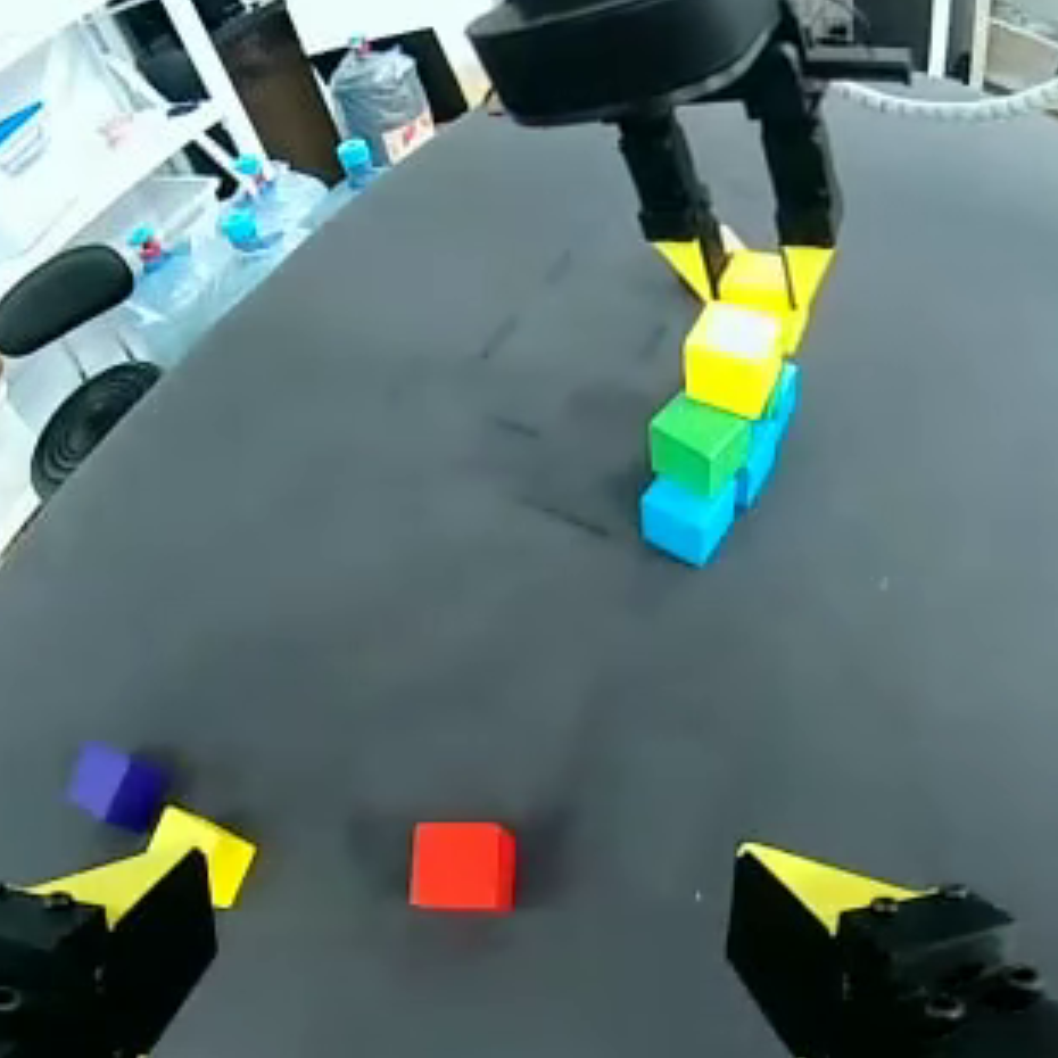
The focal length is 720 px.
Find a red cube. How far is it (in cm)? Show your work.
Location: (459, 858)
Opposite edges: (414, 866), (513, 866)
Apparent size = 513 - 414 = 99 px
True size ≈ 3.4 cm
Depth = focal length · true size / apparent size = 720 · 3.4 / 99 = 24.7 cm
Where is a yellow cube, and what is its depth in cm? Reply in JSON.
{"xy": [732, 346], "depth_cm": 23.8}
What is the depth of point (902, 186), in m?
0.400
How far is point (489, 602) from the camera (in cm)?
31.4
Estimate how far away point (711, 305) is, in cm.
25.1
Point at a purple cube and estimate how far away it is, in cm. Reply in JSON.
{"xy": [127, 790], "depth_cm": 28.3}
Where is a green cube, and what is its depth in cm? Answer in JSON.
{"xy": [694, 441], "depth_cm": 25.8}
